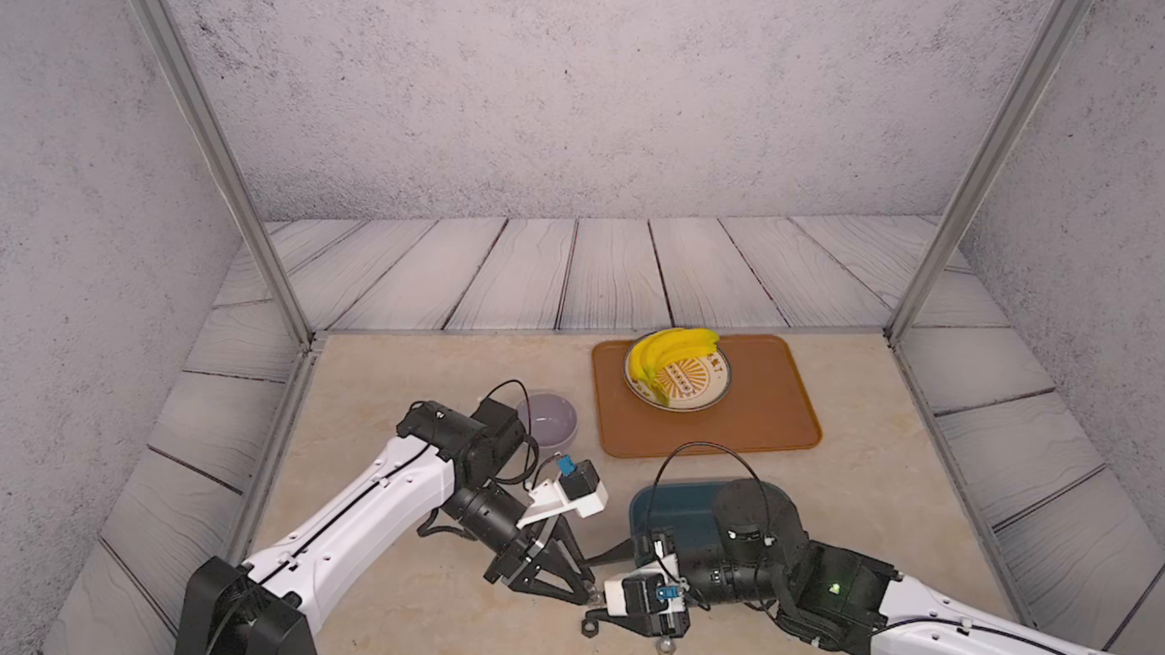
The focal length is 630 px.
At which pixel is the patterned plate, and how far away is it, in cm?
(682, 371), 116.0 cm
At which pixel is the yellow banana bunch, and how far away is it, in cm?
(650, 353), 111.7 cm
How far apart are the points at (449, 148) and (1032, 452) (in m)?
0.984
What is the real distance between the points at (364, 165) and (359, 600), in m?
0.665
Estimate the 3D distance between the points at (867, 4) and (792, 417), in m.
0.628
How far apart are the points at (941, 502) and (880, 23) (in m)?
0.716
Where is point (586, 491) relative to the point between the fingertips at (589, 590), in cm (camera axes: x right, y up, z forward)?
-0.4, 11.1, -4.0
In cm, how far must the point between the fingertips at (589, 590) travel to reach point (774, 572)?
20.0
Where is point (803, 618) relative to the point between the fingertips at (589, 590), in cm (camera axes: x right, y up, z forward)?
18.0, 1.7, -11.9
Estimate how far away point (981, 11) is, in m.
0.835
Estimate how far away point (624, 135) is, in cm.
96.7
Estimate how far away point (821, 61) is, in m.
0.885
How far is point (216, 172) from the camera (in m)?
0.968
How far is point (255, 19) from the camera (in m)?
0.839
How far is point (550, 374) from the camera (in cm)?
117.4
